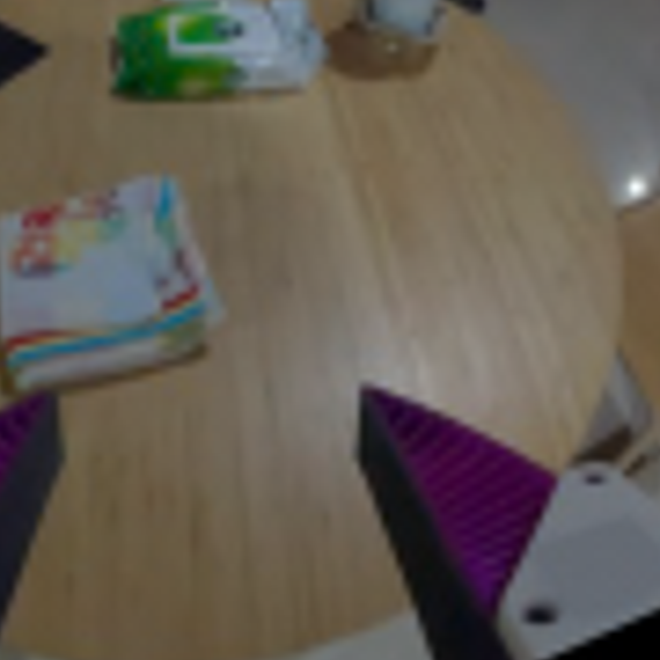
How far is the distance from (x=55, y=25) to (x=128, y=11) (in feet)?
0.299

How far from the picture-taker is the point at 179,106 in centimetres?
58.6

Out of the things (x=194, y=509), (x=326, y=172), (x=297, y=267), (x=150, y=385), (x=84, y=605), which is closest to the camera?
(x=84, y=605)

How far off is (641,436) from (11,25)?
1088 millimetres

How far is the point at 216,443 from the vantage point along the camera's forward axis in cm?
42.6

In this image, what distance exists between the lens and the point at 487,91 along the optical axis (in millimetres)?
675

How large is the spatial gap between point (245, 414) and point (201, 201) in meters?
0.196

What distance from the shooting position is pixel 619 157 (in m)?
2.006

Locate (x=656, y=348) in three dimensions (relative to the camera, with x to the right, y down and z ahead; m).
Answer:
(0.542, 0.064, 0.968)

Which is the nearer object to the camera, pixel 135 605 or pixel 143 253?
pixel 135 605

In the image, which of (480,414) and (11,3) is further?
(11,3)

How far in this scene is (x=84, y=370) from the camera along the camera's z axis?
1.372ft

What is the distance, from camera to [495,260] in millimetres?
547

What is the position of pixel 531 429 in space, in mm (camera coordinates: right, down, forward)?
(153, 81, 470)

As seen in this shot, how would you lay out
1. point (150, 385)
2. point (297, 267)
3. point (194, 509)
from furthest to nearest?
point (297, 267), point (150, 385), point (194, 509)

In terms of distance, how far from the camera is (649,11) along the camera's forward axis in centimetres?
266.2

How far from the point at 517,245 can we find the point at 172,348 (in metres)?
0.314

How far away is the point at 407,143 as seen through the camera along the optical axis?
607 millimetres

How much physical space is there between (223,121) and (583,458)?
121.4cm

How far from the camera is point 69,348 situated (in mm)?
405

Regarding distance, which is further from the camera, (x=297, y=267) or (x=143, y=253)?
(x=297, y=267)

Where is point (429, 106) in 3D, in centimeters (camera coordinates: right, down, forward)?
(10.9, -22.8, 64.2)

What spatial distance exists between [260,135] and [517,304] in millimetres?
282
